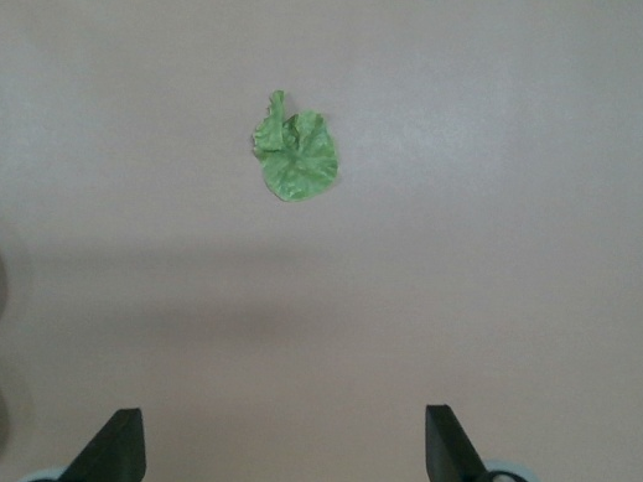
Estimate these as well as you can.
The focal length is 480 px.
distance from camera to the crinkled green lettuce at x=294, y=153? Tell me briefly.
Somewhere near 24.0 inches.
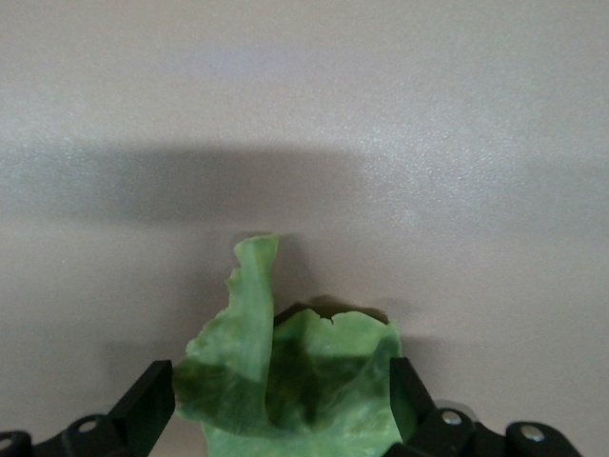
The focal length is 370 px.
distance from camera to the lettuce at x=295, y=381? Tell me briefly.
Somewhere near 5.6 inches.
